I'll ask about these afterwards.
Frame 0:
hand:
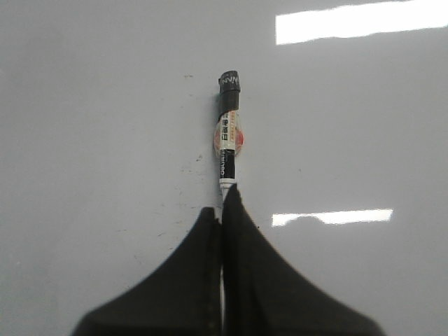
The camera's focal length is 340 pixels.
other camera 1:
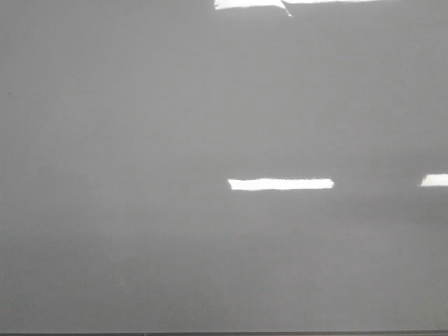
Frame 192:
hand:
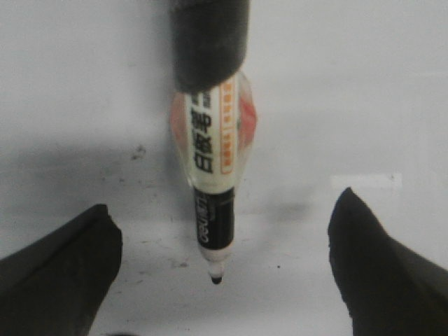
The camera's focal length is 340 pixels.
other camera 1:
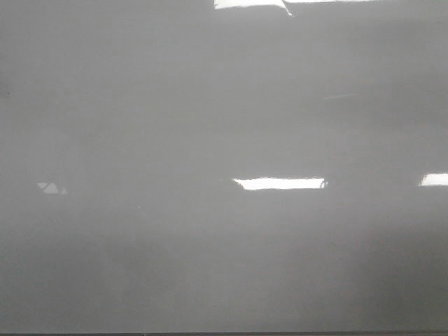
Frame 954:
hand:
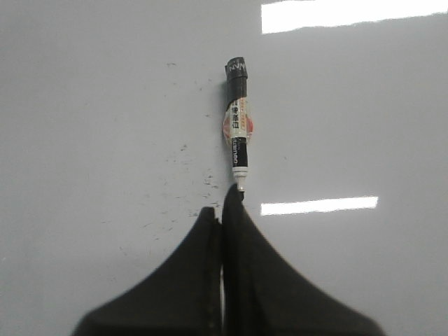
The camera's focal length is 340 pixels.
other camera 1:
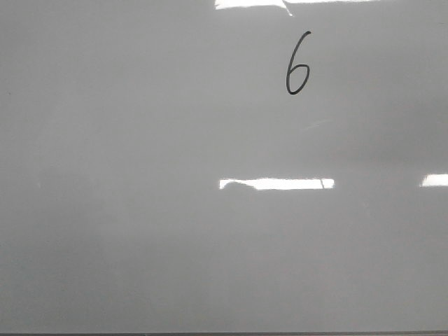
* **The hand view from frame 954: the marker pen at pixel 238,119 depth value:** 32 centimeters
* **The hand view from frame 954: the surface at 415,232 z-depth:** 32 centimeters
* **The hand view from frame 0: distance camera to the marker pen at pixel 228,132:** 31 centimeters
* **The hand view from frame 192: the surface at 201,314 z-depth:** 20 centimeters
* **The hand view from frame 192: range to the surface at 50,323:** 8 centimeters
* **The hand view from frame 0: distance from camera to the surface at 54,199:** 35 centimeters
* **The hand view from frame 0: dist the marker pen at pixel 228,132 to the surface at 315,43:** 15 centimeters
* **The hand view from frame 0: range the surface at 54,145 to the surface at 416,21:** 41 centimeters
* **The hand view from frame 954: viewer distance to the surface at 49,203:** 34 centimeters
